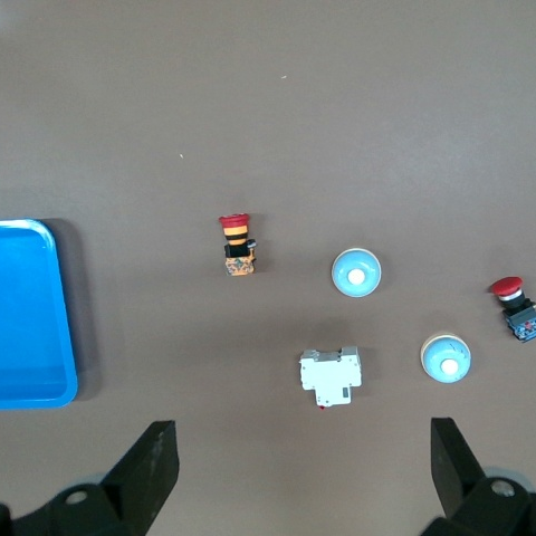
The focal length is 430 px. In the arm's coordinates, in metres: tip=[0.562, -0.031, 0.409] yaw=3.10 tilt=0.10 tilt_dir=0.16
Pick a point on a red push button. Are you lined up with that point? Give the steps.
Red push button: pixel (517, 305)
Spot straight below the gripper: (349, 276)
Offset right in the image ≈ 0.209 m
Offset up in the image ≈ -0.038 m
Image right, in the arm's axes = (cos(yaw), sin(yaw)) = (cos(3.10), sin(3.10)) = (-0.999, 0.042)
Image up, in the arm's axes = (-sin(yaw), cos(yaw)) = (-0.042, -0.999)
Move = offset right * image right + offset up * image up = 0.209 * (-0.999, 0.042) + (-0.038) * (-0.042, -0.999) = (-0.207, 0.047) m
Goal = tip + move = (0.562, -0.031) + (-0.207, 0.047) = (0.355, 0.016) m
Length of the move = sqrt((-0.207)^2 + 0.047^2) = 0.212 m
Lined up (within 0.02 m)? 0.212 >= 0.02, so no
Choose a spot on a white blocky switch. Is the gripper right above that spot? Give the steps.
White blocky switch: pixel (331, 377)
Spot straight below the gripper: (349, 276)
Offset right in the image ≈ -0.025 m
Offset up in the image ≈ -0.133 m
Image right, in the arm's axes = (cos(yaw), sin(yaw)) = (cos(3.10), sin(3.10)) = (-0.999, 0.042)
Image up, in the arm's axes = (-sin(yaw), cos(yaw)) = (-0.042, -0.999)
Move = offset right * image right + offset up * image up = -0.025 * (-0.999, 0.042) + (-0.133) * (-0.042, -0.999) = (0.031, 0.132) m
Goal = tip + move = (0.562, -0.031) + (0.031, 0.132) = (0.593, 0.101) m
Length of the move = sqrt(0.031^2 + 0.132^2) = 0.136 m
Lined up (within 0.02 m)? 0.136 >= 0.02, so no
